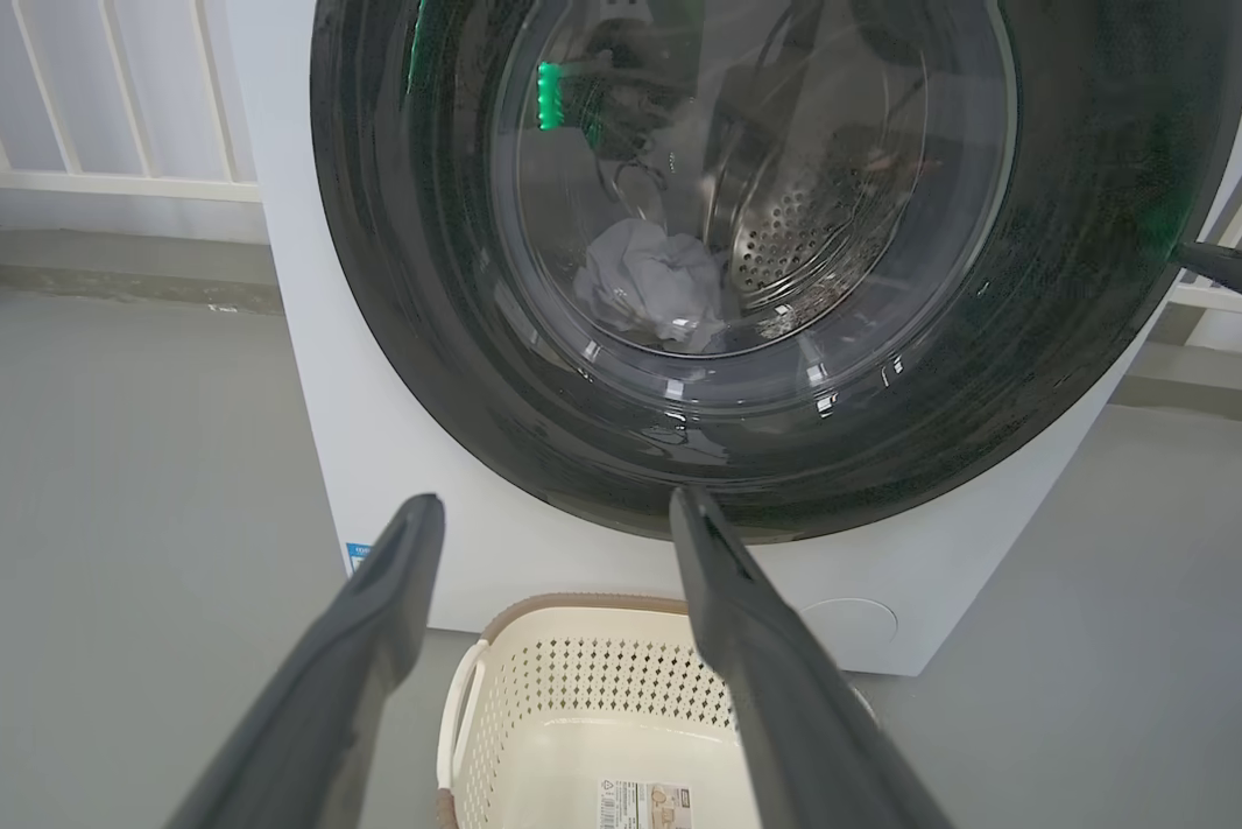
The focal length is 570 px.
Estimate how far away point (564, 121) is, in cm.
33.5
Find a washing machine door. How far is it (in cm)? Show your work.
Pixel: (388, 293)
Endpoints: (344, 271), (1177, 271)
Size in pixels = 1177 - 344 = 833 px
Real size ≈ 44.9 cm
Distance from the camera = focal length × real size / size in pixels = 570 × 44.9 / 833 = 30.7 cm
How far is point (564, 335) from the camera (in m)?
0.40
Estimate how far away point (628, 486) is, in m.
0.40
